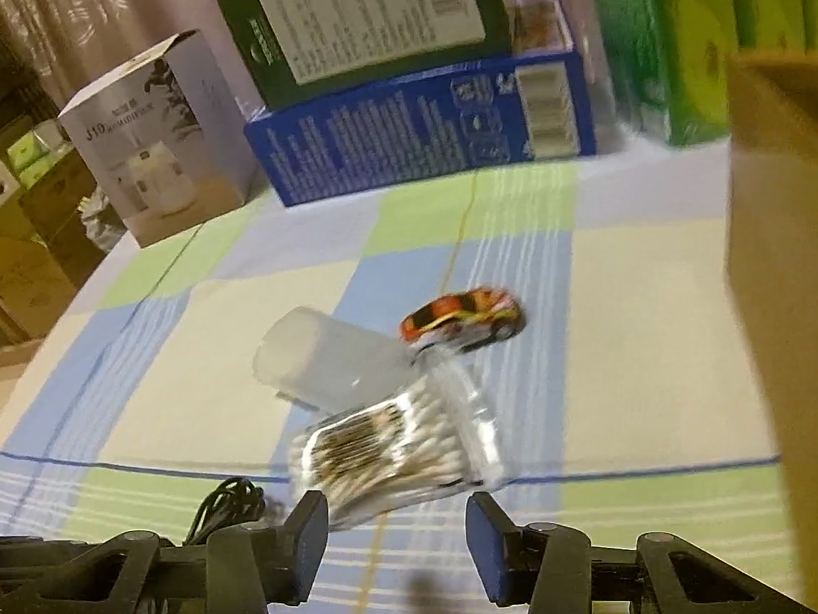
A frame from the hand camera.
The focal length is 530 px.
Prompt: Which of the two, the cardboard box at x=155, y=130 or the toy car, is longer in real life? Format: JSON
Response: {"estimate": "cardboard box"}

Prompt: Regarding the picture, is the cardboard box at x=155, y=130 down or up from the toy car? Format: JSON
Response: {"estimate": "up"}

Prompt: Toward the cardboard box at x=155, y=130: must the toy car shift left or right in the frame? Format: JSON
Response: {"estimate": "left"}

Prompt: quick depth q: does the cardboard box at x=155, y=130 need to go farther from the cam or closer to the cam to get to the toy car? Format: JSON
Response: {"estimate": "closer"}

